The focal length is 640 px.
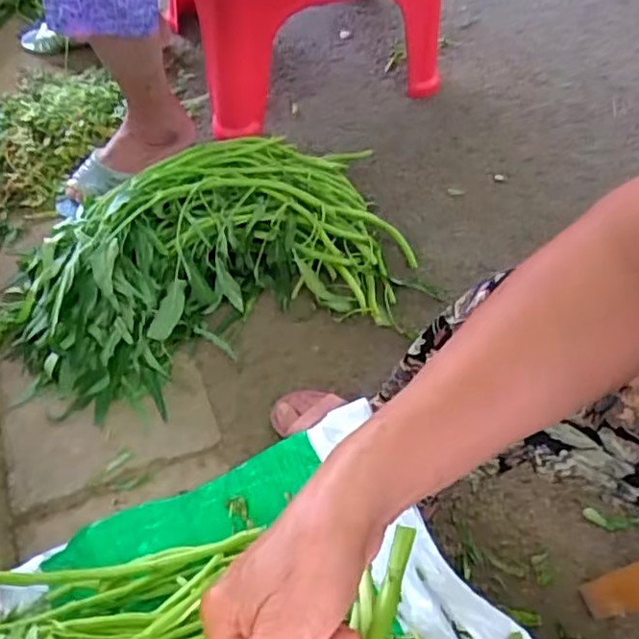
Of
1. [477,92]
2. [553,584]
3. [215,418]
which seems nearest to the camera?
[553,584]

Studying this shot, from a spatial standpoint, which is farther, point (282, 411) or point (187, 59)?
point (187, 59)

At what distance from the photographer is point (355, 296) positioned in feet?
2.907

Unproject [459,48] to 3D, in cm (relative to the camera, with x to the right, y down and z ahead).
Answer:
(26.4, -51.0, 119.9)

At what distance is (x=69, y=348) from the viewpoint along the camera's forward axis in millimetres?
786

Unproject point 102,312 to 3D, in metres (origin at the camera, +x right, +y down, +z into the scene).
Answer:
(-0.270, -0.008, 0.792)

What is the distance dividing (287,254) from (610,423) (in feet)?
1.828

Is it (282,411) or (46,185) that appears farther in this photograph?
(46,185)

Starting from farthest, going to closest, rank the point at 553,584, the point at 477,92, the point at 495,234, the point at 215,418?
the point at 477,92 → the point at 495,234 → the point at 215,418 → the point at 553,584

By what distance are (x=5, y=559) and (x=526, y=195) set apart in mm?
869

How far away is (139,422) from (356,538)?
1.869 feet

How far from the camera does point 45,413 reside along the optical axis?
78.8 centimetres

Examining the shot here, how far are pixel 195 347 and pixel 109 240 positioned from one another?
177 millimetres

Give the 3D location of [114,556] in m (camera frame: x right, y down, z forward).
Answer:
(-0.224, 0.260, 0.700)

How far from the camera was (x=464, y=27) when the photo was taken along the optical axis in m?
1.236

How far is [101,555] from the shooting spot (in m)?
0.701

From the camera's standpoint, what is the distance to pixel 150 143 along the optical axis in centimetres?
98.0

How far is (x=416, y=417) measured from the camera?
294 millimetres

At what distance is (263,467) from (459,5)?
3.349 feet

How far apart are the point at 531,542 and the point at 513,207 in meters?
0.510

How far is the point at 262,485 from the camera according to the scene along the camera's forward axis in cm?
73.8

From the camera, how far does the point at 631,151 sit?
42.25 inches

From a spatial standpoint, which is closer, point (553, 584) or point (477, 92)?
point (553, 584)
